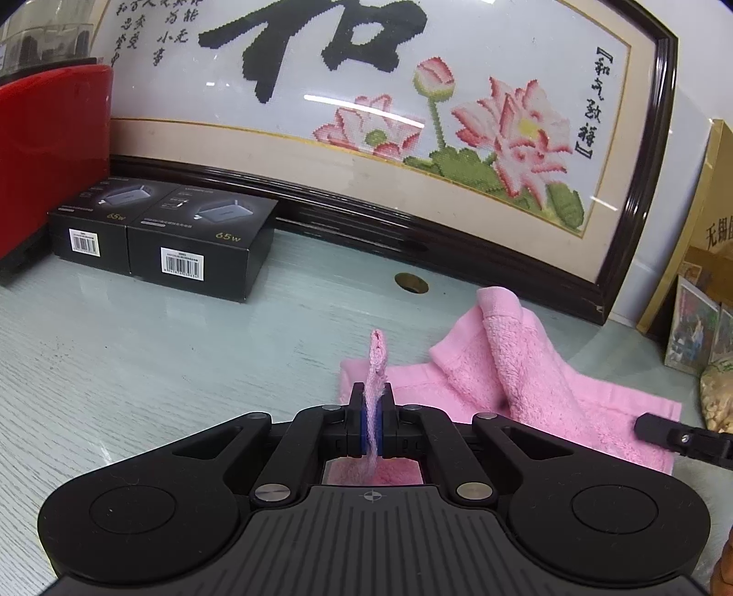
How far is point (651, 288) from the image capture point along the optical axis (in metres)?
0.412

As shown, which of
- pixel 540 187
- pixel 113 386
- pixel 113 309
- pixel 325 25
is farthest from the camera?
pixel 540 187

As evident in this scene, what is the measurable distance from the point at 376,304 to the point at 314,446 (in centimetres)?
20.2

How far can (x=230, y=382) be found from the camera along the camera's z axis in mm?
178

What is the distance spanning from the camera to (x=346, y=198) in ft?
1.035

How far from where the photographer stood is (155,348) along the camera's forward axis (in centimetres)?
17.6

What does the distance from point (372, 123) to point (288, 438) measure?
29.8 centimetres

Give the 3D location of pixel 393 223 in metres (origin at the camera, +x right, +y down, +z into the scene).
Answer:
(0.019, -0.084, 0.321)

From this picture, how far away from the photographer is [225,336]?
202 mm

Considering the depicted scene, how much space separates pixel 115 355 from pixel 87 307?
0.056m

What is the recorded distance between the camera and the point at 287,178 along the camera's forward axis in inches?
12.26

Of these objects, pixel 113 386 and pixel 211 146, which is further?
pixel 211 146

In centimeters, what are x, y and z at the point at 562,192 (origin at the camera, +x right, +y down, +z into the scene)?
(20.2, -12.7, 31.1)

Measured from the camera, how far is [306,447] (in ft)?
0.251

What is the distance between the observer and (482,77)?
267mm

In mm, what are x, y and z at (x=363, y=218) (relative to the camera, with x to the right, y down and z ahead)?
(-9, -87, 318)

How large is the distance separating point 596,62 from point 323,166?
0.334m

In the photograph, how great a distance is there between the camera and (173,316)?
0.658 feet

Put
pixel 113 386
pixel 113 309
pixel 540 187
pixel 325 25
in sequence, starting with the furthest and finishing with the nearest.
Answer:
pixel 540 187, pixel 325 25, pixel 113 309, pixel 113 386

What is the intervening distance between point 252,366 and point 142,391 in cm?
6.8

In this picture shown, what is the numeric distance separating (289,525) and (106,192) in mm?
309

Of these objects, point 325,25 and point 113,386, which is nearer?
point 113,386
